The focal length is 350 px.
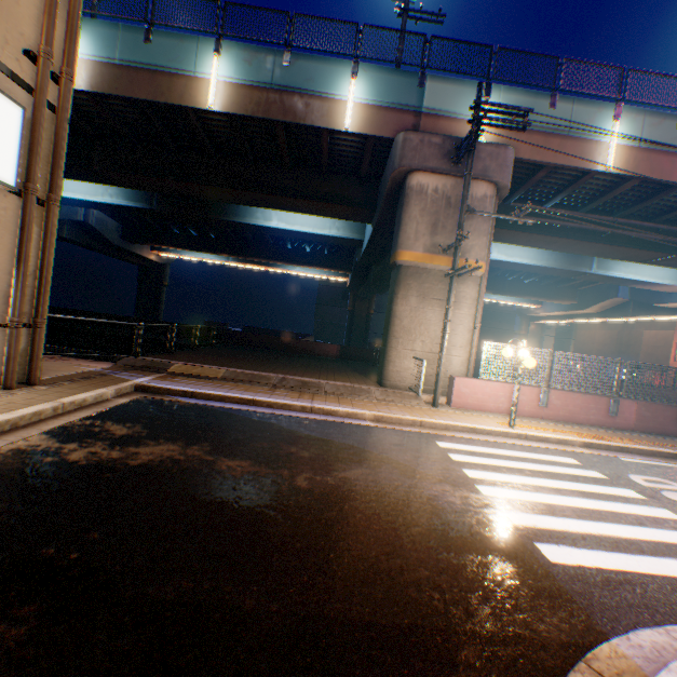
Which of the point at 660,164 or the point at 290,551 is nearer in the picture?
the point at 290,551

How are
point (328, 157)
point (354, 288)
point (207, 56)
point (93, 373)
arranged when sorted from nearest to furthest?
point (93, 373), point (207, 56), point (328, 157), point (354, 288)

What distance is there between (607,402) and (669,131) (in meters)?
10.9

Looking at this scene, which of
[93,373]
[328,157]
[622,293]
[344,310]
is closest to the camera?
[93,373]

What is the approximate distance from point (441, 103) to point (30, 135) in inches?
494

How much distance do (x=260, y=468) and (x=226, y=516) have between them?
1.37 meters

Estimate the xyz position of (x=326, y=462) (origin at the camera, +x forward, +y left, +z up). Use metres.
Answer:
(5.69, 0.20, -2.05)

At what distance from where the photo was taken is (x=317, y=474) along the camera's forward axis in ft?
17.0

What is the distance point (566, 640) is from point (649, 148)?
17438mm

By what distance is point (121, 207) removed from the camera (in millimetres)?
21887

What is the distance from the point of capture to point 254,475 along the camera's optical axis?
191 inches

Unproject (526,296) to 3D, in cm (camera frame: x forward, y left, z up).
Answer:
(3403, -1849, 413)

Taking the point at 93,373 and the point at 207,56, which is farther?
the point at 207,56

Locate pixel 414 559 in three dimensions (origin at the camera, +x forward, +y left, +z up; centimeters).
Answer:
(346, -76, -223)

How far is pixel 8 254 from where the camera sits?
6613 mm

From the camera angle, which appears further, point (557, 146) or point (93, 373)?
point (557, 146)

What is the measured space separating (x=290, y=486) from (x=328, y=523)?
0.94 metres

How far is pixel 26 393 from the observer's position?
21.5 feet

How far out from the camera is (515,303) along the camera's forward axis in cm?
4003

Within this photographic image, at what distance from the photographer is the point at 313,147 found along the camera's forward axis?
1477cm

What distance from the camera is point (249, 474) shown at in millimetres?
4875

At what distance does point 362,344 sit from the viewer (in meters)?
43.0

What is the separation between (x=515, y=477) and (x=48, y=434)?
7749mm
